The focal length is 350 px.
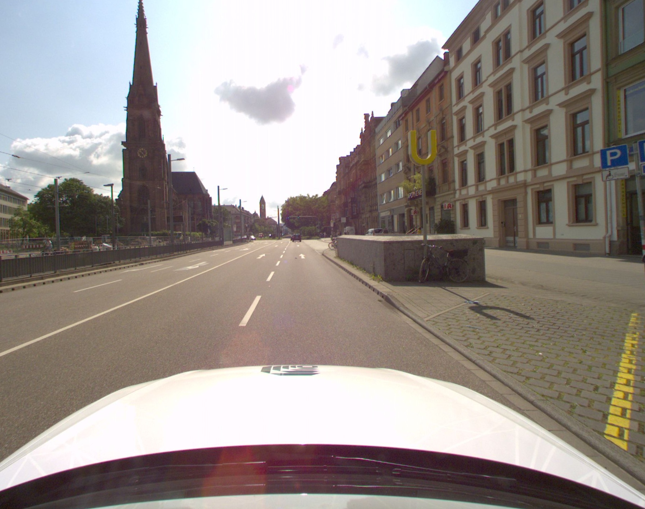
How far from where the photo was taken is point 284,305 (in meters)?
7.73

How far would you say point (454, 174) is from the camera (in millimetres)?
30498

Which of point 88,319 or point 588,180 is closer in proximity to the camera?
point 88,319

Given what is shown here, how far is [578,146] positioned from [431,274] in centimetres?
1351

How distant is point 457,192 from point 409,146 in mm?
21763

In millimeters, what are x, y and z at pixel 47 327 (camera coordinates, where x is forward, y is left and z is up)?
(5658, 4808, -1263)

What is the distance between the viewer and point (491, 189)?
24.8 meters

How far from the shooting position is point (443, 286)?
973 cm

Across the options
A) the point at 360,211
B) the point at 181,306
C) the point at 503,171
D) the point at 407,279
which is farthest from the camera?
the point at 360,211

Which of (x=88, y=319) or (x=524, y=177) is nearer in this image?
(x=88, y=319)

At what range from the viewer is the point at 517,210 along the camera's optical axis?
2325 centimetres

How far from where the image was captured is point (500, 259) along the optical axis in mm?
17149

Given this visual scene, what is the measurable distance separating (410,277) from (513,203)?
17400 mm

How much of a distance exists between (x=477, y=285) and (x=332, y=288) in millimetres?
3851

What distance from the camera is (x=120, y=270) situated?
17.6m

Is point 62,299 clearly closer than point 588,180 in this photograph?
Yes

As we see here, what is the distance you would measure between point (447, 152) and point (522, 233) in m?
11.8

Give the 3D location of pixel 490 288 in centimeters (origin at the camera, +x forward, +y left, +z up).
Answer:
(964, -430, -83)

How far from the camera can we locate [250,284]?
35.6ft

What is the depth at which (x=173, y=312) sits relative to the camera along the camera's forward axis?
22.1 feet

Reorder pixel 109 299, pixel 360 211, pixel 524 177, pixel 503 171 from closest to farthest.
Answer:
pixel 109 299 → pixel 524 177 → pixel 503 171 → pixel 360 211

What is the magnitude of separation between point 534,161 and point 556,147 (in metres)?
1.69

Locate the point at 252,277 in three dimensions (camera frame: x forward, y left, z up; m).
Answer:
(12.63, 2.63, -0.84)
